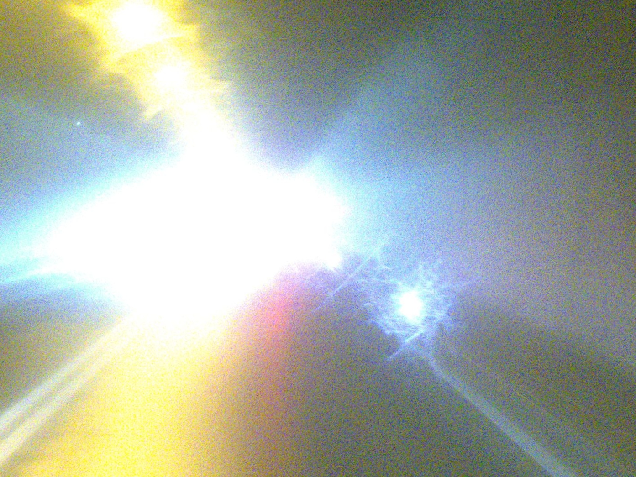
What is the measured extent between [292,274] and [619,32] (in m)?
23.3

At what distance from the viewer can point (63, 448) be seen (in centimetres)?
1050

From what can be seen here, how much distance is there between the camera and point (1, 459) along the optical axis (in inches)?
373

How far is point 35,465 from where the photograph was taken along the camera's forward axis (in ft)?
31.1

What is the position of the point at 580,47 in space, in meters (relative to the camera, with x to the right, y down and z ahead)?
(2.86, -2.06, 17.12)

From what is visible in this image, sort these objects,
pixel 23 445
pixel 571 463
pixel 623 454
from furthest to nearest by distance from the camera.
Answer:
1. pixel 23 445
2. pixel 571 463
3. pixel 623 454

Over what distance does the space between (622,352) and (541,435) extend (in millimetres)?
4547

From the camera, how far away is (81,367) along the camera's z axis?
598 inches

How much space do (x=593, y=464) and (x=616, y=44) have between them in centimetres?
687

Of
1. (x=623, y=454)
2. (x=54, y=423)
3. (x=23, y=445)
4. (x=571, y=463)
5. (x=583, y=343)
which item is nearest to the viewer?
(x=623, y=454)

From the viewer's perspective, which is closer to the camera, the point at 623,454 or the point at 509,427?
the point at 623,454

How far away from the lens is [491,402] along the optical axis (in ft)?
41.0

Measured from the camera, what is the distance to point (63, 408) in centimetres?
1252

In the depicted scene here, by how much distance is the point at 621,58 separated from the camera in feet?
48.6

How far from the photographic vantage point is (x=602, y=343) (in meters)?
15.2

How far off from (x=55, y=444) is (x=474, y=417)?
124 inches

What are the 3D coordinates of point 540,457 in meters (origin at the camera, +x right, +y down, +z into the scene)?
(1.42, 1.39, 10.02)

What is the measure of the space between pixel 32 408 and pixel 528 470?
4.35 metres

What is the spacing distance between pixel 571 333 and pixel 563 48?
3397mm

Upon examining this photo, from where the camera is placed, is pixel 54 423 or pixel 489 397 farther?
pixel 489 397

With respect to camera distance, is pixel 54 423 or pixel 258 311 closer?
pixel 54 423

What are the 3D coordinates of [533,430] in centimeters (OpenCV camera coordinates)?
(152, 134, 1104)

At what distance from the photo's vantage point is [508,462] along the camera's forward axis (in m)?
10.0
